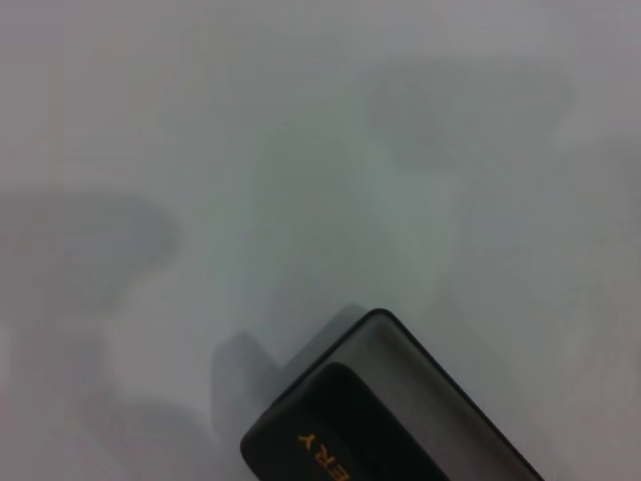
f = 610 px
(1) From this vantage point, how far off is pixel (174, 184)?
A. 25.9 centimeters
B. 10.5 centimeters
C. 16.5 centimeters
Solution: A.
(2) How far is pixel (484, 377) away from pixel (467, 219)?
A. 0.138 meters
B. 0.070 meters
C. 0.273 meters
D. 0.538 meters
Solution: B.
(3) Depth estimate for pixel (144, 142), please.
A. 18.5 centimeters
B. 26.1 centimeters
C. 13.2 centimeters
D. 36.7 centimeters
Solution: B.
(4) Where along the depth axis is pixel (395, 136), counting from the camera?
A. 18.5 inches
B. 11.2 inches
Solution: B.
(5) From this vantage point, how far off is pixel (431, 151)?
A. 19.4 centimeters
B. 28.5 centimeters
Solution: B.
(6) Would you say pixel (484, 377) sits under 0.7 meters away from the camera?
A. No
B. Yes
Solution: B.
